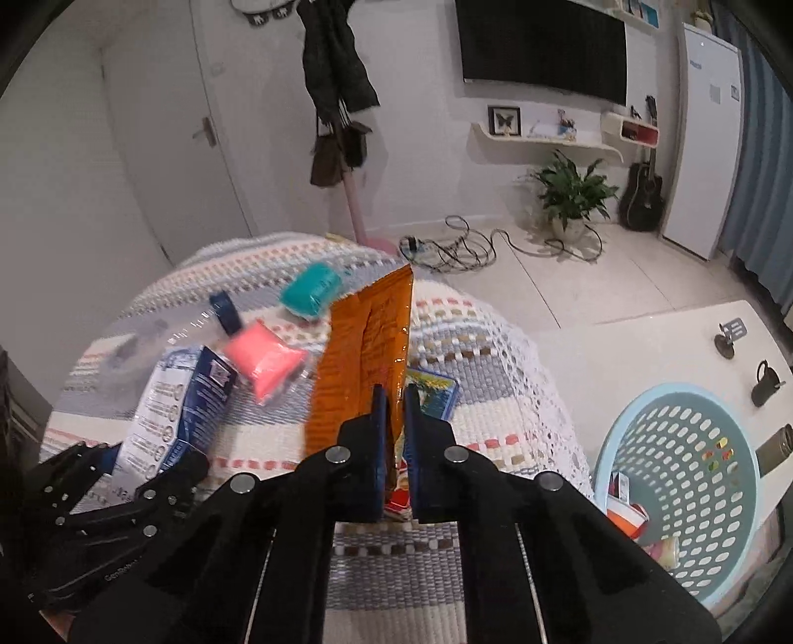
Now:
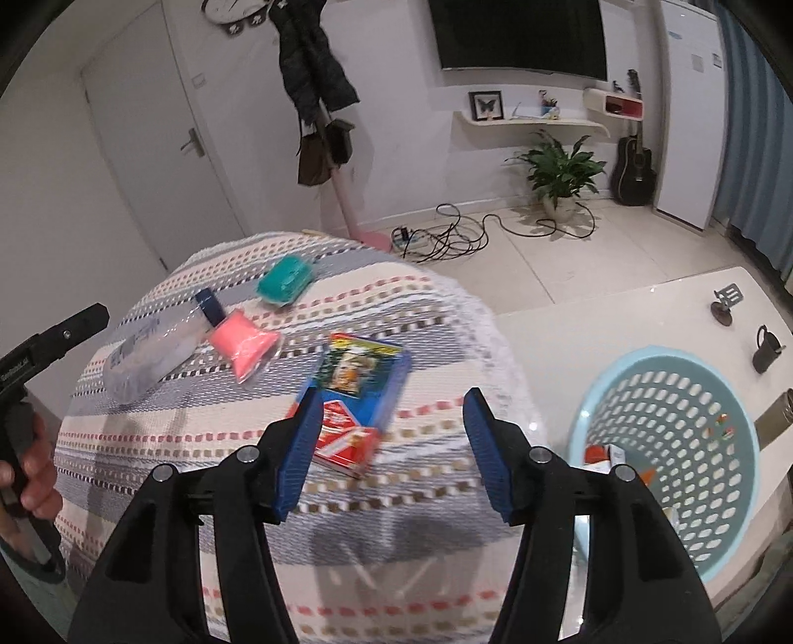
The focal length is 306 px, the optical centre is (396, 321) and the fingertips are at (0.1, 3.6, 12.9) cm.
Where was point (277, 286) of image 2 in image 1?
[306, 297]
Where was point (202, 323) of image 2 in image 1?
[215, 329]
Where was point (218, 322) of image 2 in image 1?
[235, 330]
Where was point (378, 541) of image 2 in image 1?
[425, 585]
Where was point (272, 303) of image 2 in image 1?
[298, 315]
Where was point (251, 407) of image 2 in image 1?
[274, 433]
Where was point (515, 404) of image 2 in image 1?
[561, 444]
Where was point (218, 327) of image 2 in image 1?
[236, 337]
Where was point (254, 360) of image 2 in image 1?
[278, 379]
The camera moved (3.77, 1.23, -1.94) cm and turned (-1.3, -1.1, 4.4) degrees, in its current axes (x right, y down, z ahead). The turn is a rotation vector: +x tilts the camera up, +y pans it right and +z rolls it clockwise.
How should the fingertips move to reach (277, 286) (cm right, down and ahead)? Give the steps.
In image 1: (306, 297)
Lens distortion: too large to triangulate
Estimated depth ~ 26.8 cm
Right of the camera ~ -11.0 cm
Down from the camera ~ -3.3 cm
From the fingertips = (right, down, depth) - fingertips = (-11.0, -3.3, 26.8) - (0.1, 3.6, 12.9) = (-11.1, -6.9, 13.9) cm
If I closed now, would that point be between the fingertips? no
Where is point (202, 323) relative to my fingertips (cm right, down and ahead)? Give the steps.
In image 1: (215, 329)
Lens distortion: too large to triangulate
Estimated depth ~ 26.1 cm
Right of the camera ~ -19.3 cm
Down from the camera ~ 0.1 cm
From the fingertips = (right, down, depth) - fingertips = (-19.3, 0.1, 26.1) - (0.1, 3.6, 12.9) = (-19.4, -3.5, 13.2) cm
If I closed now, would that point be between the fingertips? no
